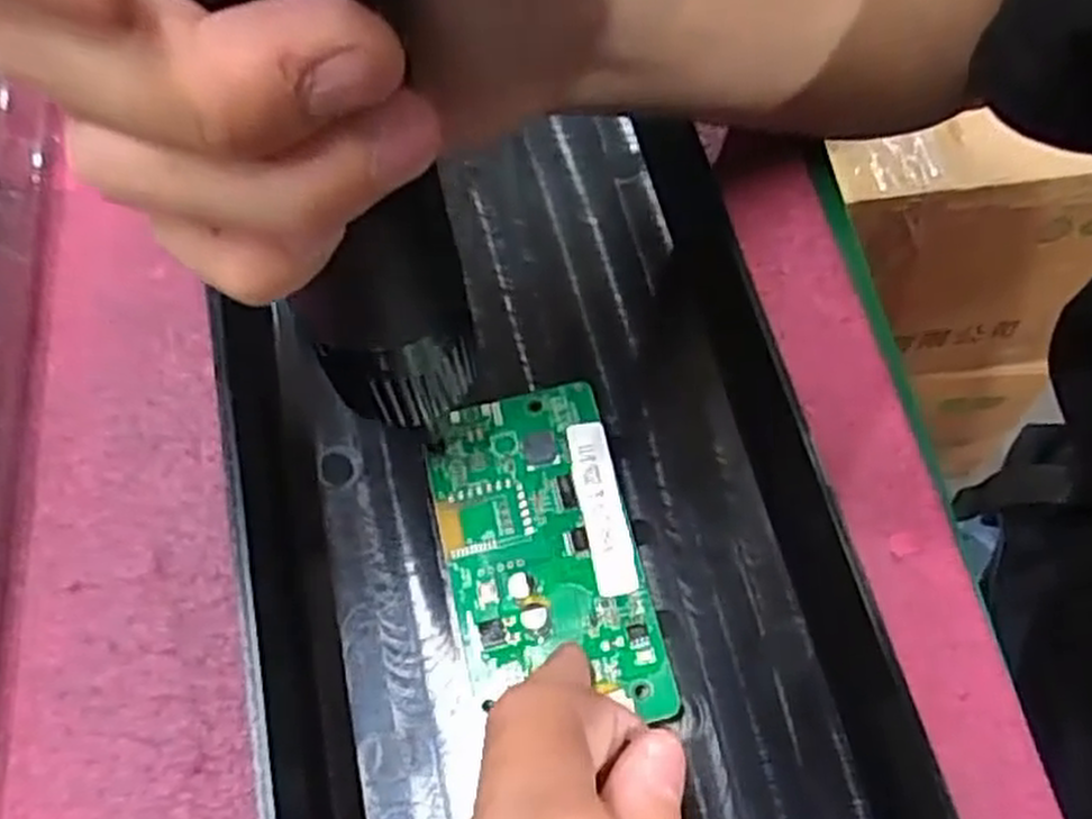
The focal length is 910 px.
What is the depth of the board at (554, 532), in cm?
23.3
